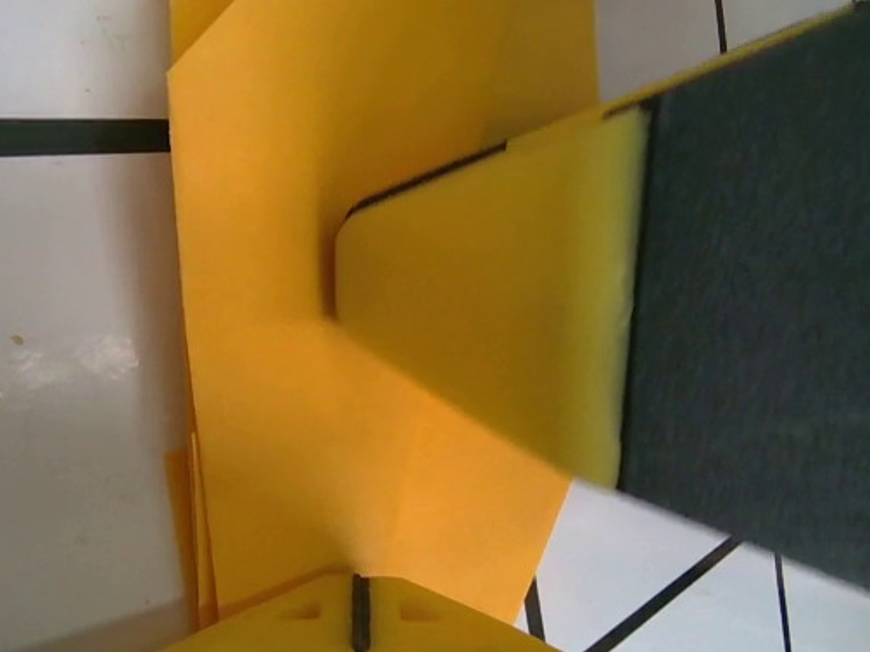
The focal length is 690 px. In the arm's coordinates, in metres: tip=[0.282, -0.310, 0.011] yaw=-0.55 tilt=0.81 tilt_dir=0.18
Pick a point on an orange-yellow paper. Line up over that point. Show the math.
Orange-yellow paper: pixel (359, 66)
Going straight down, the gripper lands at: (342, 604)
Gap right in the image ~ -0.004 m
Gap up in the image ~ 0.072 m
Image right, in the arm's axes = (cos(yaw), sin(yaw)) = (cos(-0.55), sin(-0.55)) = (0.853, -0.523)
Image up, in the arm's axes = (-sin(yaw), cos(yaw)) = (0.523, 0.853)
Move = gap right * image right + gap up * image up = -0.004 * (0.853, -0.523) + 0.072 * (0.523, 0.853) = (0.034, 0.064) m
New position = tip + move = (0.282, -0.310) + (0.034, 0.064) = (0.316, -0.246) m
Length of the move = sqrt(0.034**2 + 0.064**2) = 0.072 m
Already lined up (within 0.02 m)? 0.072 >= 0.02, so no
